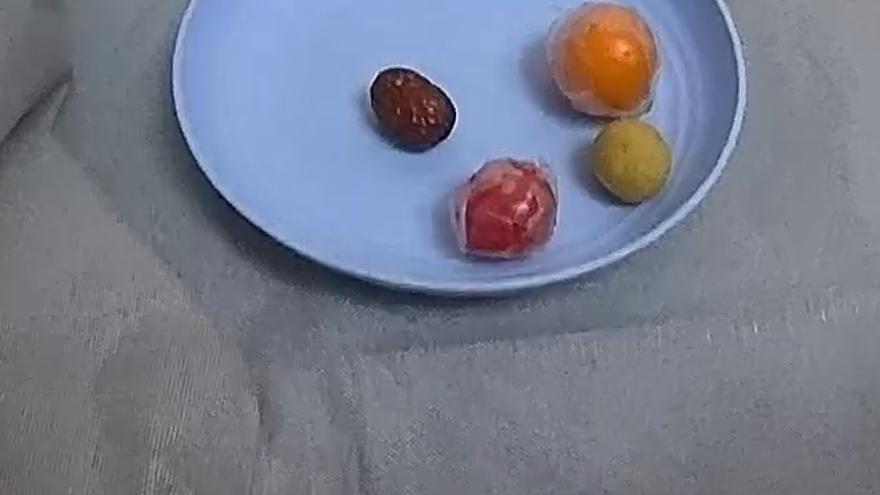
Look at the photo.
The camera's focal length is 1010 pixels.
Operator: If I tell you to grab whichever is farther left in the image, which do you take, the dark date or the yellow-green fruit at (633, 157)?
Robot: The dark date
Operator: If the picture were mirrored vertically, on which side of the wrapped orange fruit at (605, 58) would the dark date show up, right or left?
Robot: Left
